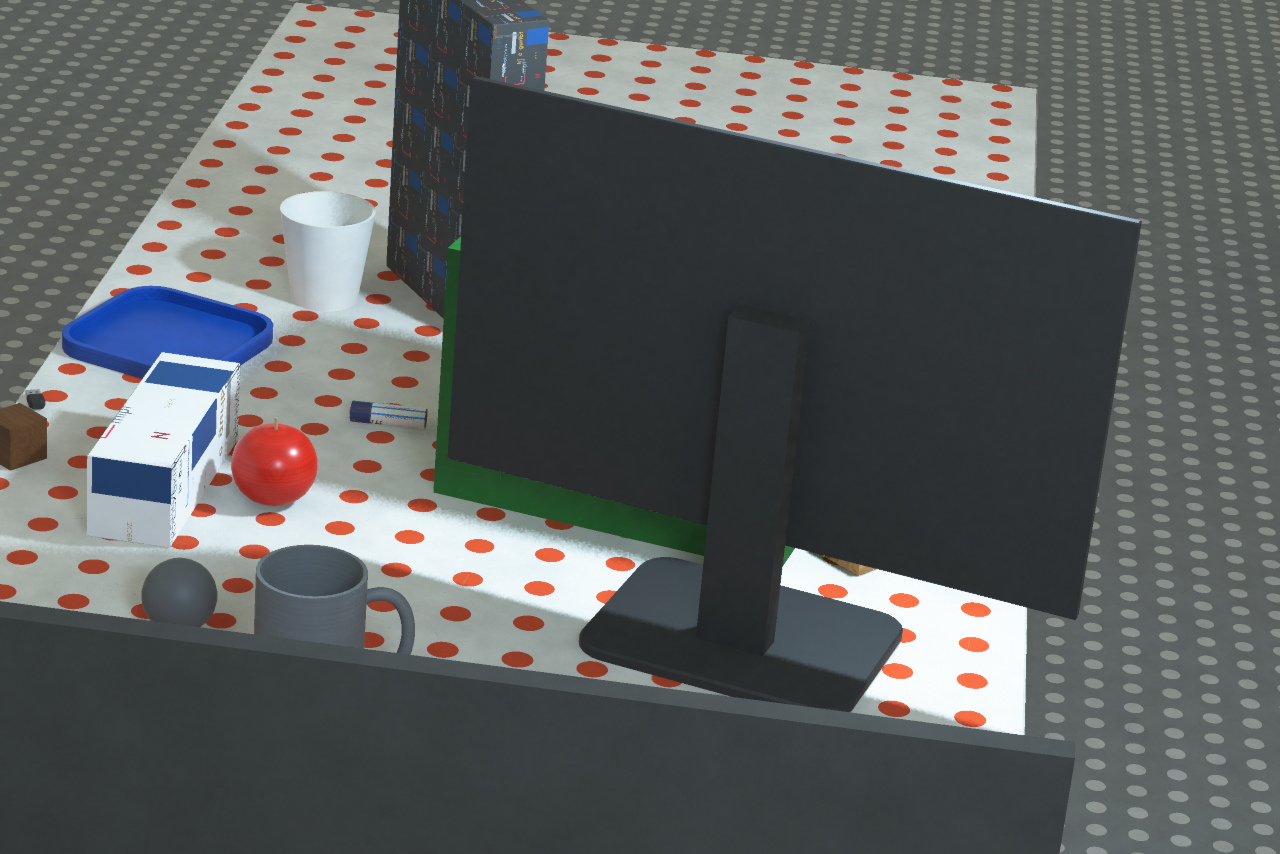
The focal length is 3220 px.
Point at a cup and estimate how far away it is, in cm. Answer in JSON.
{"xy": [326, 247], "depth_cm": 293.7}
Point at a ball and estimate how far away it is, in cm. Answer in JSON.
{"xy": [179, 593], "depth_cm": 239.1}
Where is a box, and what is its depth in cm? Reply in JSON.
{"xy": [162, 450], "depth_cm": 253.6}
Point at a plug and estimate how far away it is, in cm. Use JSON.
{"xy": [35, 399], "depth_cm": 274.4}
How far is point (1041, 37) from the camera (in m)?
6.53
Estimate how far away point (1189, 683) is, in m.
4.19
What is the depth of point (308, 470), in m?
2.60
